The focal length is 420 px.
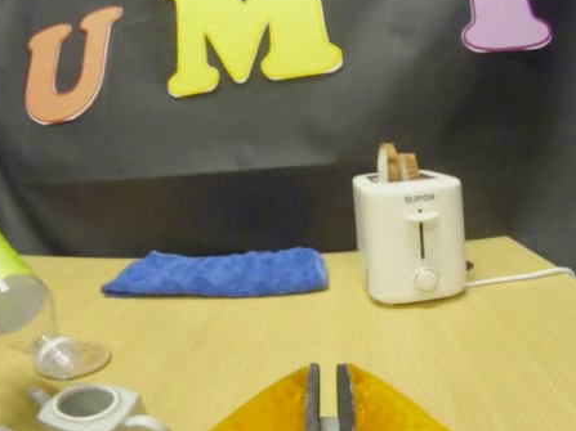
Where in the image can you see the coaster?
(75,353)

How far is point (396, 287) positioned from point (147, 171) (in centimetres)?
55.2

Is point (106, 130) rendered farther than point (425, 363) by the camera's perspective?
Yes

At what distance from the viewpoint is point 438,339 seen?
37.2 centimetres

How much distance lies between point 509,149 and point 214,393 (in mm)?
591

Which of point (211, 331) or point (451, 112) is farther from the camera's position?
point (451, 112)

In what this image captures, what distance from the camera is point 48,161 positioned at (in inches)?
33.34

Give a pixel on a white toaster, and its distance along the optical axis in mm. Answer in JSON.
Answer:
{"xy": [412, 234], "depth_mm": 451}

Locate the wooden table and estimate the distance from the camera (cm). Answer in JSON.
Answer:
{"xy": [562, 382], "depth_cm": 24.2}

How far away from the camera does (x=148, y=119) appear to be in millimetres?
777

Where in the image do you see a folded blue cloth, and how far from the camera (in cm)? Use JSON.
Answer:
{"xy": [215, 273], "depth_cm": 63.1}

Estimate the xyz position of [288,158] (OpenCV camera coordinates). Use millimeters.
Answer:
(-1, -112, 711)

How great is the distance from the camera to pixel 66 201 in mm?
851

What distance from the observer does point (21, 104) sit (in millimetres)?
865

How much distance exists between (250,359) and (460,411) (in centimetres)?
21.1

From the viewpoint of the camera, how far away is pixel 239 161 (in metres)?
0.74

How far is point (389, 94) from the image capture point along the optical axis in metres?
0.63

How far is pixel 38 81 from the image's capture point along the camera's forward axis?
0.85m

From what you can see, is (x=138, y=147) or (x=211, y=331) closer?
(x=211, y=331)

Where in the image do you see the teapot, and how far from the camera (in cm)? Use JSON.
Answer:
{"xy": [93, 418], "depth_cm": 19.0}

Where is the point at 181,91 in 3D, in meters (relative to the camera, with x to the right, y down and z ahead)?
(-0.217, -0.272, 0.760)

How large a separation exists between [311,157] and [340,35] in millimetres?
252
